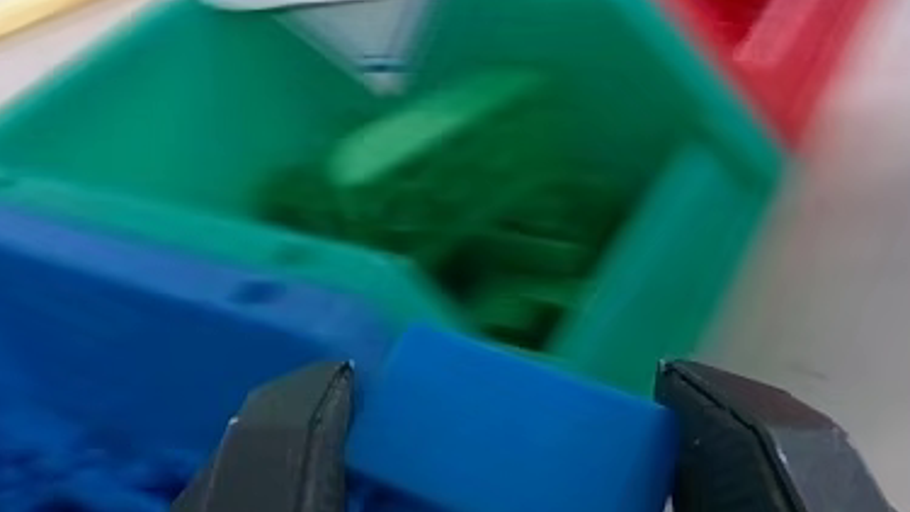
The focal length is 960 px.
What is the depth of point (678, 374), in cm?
9.4
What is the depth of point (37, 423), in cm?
23.6
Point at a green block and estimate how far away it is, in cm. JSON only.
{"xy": [508, 173], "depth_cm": 25.4}
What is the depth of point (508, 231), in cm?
24.8
